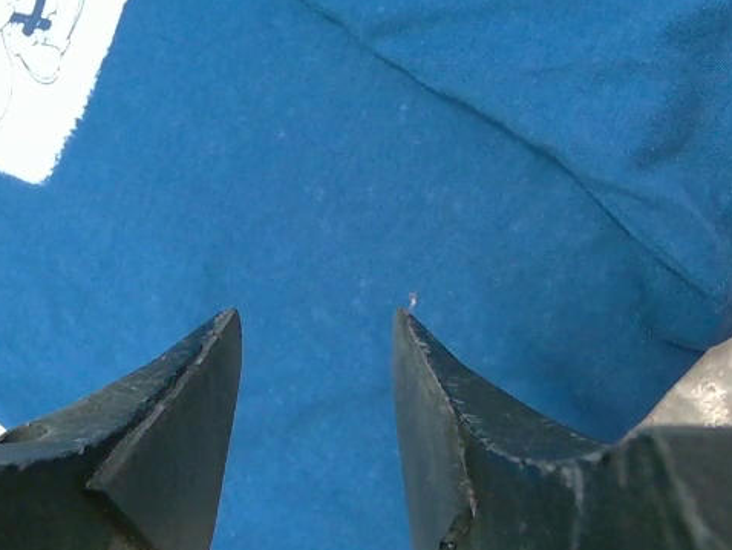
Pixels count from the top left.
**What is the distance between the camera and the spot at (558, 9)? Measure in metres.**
0.196 m

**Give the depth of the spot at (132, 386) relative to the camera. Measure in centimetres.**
9.5 cm

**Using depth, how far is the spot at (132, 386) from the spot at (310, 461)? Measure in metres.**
0.181 m

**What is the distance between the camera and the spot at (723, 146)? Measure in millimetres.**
198 mm

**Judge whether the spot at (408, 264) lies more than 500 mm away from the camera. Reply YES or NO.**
NO

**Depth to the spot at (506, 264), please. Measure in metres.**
0.229 m

